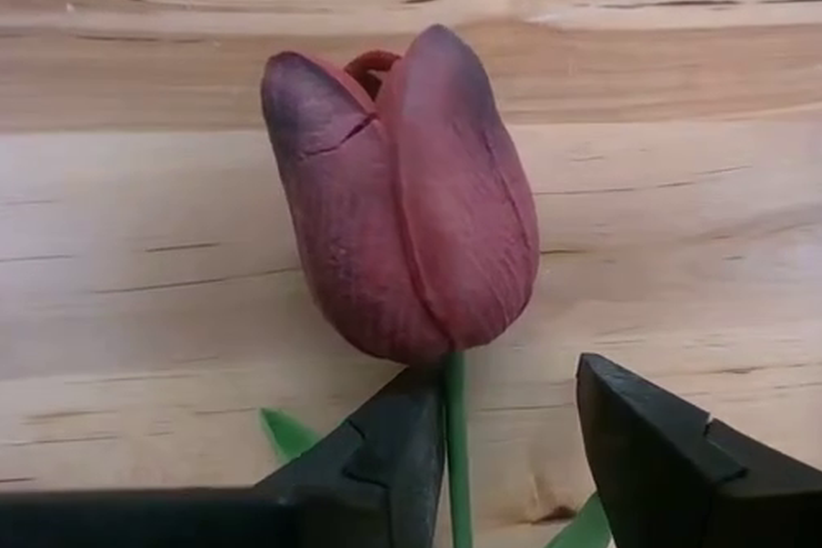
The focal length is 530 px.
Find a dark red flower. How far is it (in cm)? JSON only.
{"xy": [401, 198], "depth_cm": 7.4}
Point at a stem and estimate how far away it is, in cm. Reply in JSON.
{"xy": [459, 461], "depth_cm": 11.1}
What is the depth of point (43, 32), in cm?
8.5
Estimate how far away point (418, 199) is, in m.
0.074
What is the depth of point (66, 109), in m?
0.088
